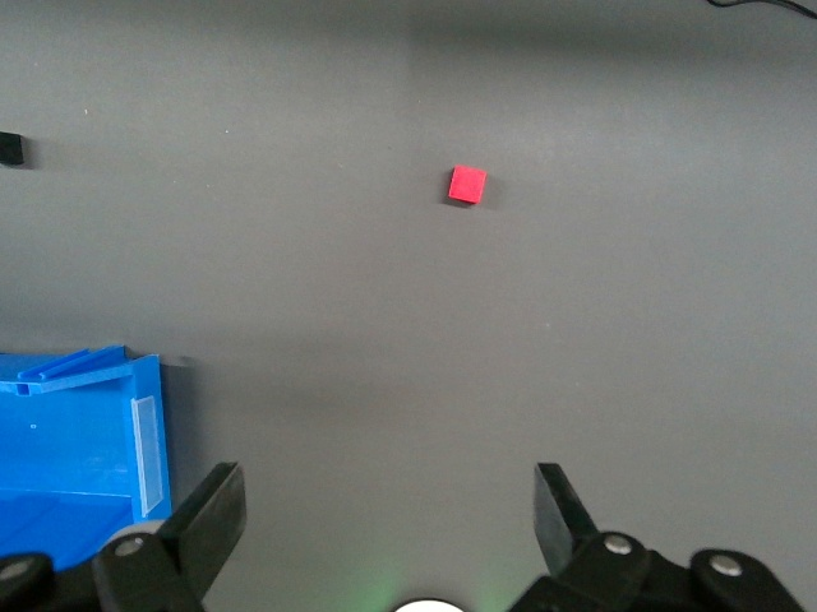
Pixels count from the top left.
Please give distance of the red cube near [467, 185] from the black cube near [10, 148].
a) 0.337 meters
b) 0.560 meters

b)

What would you say the width of the red cube near [467, 185] is?
a) 0.038 meters
b) 0.022 meters
c) 0.115 meters
d) 0.066 meters

a)

Depth to the black cube near [10, 148], please.
a) 0.294 meters
b) 1.233 meters
c) 0.143 meters
d) 0.602 meters

d)

